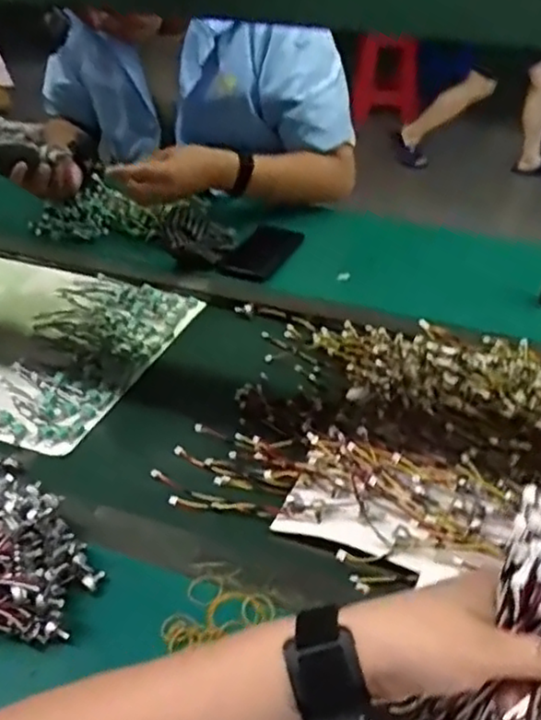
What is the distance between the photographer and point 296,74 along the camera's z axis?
111.2 centimetres

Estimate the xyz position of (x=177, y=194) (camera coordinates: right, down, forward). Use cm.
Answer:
(-14.1, -24.6, 106.2)

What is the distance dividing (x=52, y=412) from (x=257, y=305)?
1.093 ft

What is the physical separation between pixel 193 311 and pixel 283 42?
449 millimetres

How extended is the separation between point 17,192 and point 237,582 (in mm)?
826

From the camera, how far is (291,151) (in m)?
1.145

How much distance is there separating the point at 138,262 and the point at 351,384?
0.420 meters

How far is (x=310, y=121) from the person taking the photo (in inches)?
43.86

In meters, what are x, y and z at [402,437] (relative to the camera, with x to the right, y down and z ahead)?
(0.136, 0.082, 0.697)

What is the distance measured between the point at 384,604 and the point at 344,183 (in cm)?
95.7

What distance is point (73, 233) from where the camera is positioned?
111.9cm

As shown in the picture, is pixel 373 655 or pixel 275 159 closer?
pixel 373 655

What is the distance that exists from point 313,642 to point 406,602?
0.175 feet

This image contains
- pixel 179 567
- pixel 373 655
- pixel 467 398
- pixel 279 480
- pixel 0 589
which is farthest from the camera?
pixel 467 398

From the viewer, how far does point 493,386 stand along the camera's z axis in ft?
2.485

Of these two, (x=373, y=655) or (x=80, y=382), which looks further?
(x=80, y=382)

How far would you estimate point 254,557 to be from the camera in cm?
60.1

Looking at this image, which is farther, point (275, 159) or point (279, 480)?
point (275, 159)

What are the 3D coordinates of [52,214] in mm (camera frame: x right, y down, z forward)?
(-352, -231, 1134)

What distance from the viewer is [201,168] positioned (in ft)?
3.436

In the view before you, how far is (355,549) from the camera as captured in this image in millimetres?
589

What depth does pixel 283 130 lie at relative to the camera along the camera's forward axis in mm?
1167

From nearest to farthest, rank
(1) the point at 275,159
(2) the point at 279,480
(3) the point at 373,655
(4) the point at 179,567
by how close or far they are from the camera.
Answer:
(3) the point at 373,655 → (4) the point at 179,567 → (2) the point at 279,480 → (1) the point at 275,159
